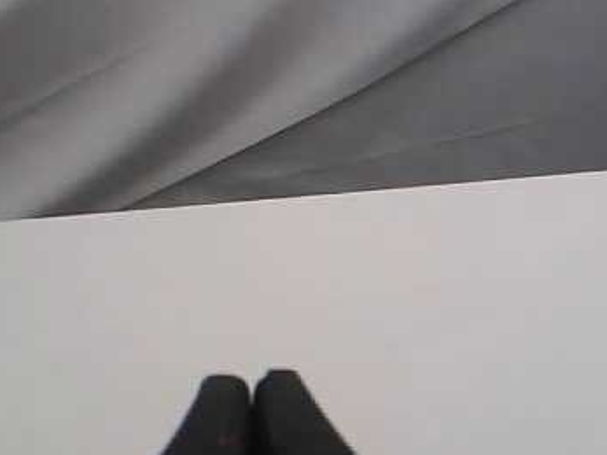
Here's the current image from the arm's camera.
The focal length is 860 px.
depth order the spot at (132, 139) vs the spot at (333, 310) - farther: the spot at (132, 139)
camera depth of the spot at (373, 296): 0.538 metres
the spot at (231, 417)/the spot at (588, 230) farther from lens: the spot at (588, 230)
